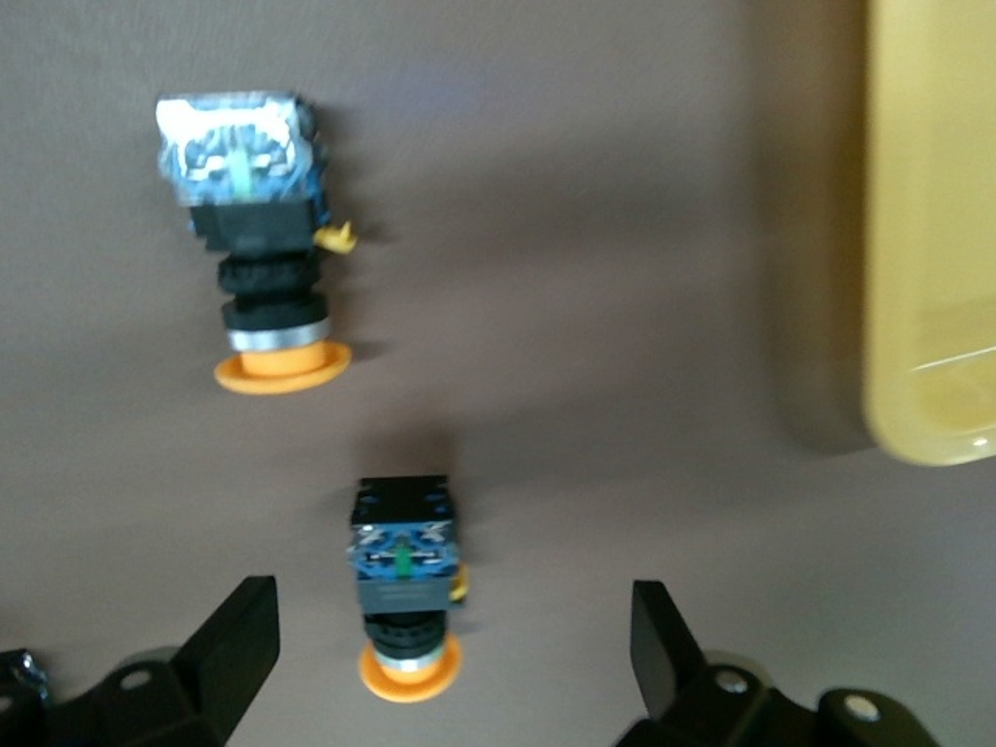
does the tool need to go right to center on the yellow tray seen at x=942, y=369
yes
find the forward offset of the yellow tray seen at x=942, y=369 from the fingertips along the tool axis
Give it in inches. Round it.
2 inches
